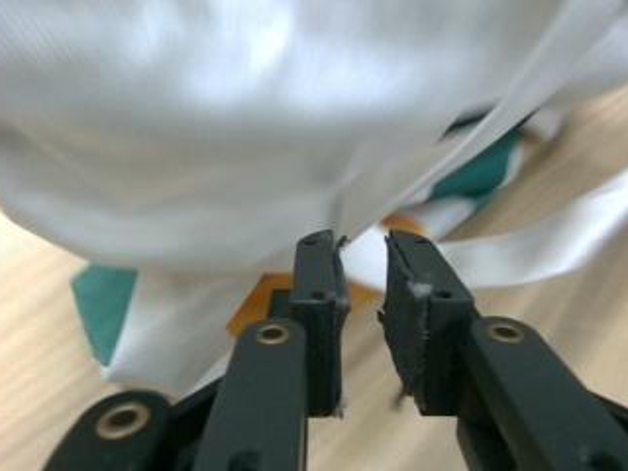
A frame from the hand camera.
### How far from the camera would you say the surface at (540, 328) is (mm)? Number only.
206

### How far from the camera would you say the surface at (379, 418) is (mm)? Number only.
174

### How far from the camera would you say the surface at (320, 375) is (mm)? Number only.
78

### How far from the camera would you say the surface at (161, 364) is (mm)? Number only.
171

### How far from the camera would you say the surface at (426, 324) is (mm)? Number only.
75

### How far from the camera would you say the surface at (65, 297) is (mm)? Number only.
197

